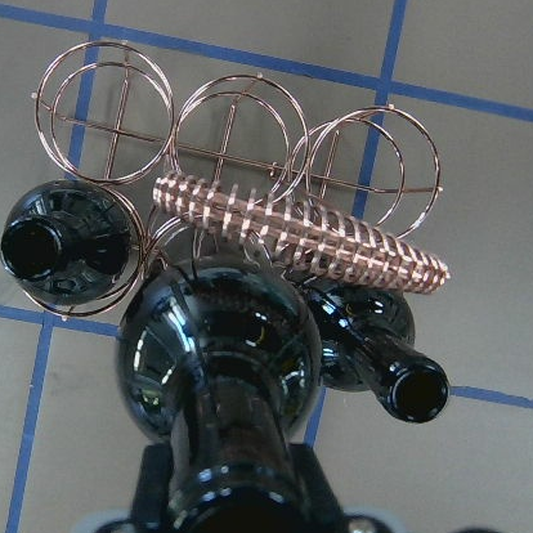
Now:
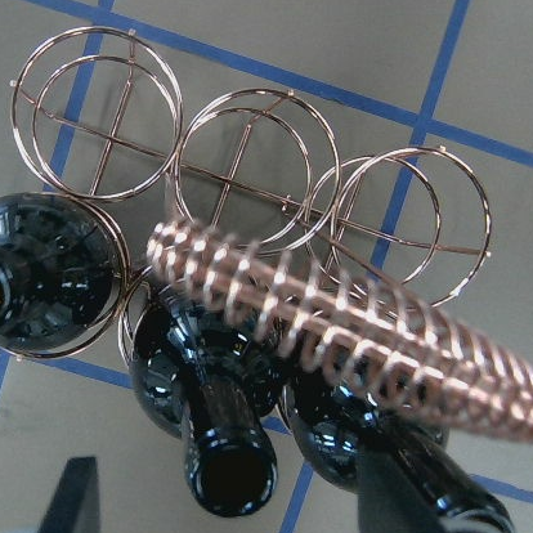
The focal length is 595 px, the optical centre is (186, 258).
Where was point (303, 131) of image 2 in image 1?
[276, 106]
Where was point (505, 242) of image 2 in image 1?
[468, 179]
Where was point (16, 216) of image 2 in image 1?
[49, 200]
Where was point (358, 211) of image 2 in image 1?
[337, 169]
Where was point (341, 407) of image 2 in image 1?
[324, 321]
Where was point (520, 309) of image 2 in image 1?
[489, 238]
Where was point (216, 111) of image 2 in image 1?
[202, 97]
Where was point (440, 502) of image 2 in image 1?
[392, 368]
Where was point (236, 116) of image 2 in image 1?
[220, 100]
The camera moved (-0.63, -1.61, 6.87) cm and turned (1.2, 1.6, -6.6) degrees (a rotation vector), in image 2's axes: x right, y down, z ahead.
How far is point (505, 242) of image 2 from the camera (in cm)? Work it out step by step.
In image 1: (468, 179)
Lens distortion: small
Corrected for the turn = (468, 179) rotated by (-1.2, -1.6, 6.6) degrees = (454, 224)
Parallax in x = 454 - 505 = -51 px
Pixels from centre = 454 - 186 = 268 px
Depth = (focal length * move right - pixels from centre * move ahead) / parallax = (595 * (-0.63) - 268 * 6.87) / (-51) = (-374.85 - 1841.16) / (-51) = -2216.01 / (-51) = 43.5 cm
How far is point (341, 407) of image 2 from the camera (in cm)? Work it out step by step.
In image 1: (324, 321)
Lens distortion: small
Corrected for the turn = (324, 321) rotated by (-1.2, -1.6, 6.6) degrees = (298, 348)
Parallax in y = 348 - 407 = -59 px
Pixels from centre = 348 - 258 = 90 px
Depth = (focal length * move down - pixels from centre * move ahead) / parallax = (595 * (-1.61) - 90 * 6.87) / (-59) = (-957.95 - 618.3) / (-59) = -1576.25 / (-59) = 26.7 cm
